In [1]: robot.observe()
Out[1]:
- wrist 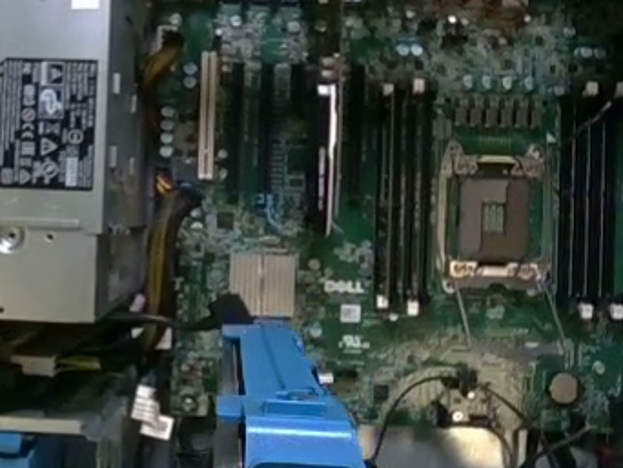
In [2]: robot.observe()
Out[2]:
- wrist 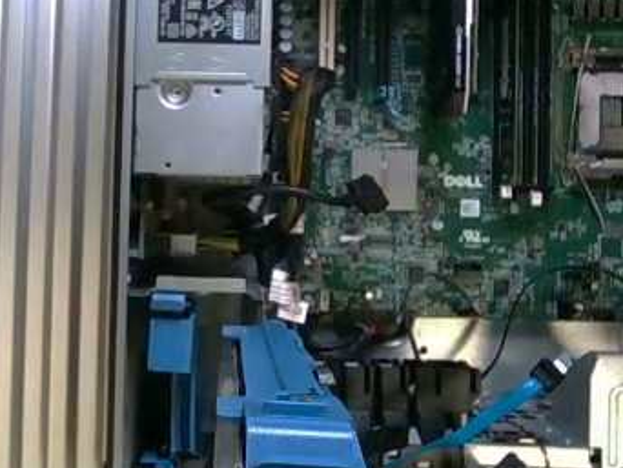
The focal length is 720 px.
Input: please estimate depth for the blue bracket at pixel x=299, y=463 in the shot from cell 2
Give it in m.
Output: 0.105
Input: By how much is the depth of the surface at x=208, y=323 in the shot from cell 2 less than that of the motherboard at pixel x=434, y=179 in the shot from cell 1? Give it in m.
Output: 0.138
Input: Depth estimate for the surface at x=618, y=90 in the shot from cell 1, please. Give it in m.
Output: 0.502
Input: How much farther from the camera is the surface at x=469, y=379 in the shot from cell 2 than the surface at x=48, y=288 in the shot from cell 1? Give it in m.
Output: 0.095
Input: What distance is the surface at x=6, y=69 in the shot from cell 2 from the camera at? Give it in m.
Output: 0.499
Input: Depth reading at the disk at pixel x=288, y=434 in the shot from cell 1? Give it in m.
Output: 0.111
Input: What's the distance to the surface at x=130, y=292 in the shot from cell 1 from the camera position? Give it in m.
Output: 0.441
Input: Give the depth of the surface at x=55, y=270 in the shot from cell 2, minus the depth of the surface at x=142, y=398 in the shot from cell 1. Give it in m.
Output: 0.072
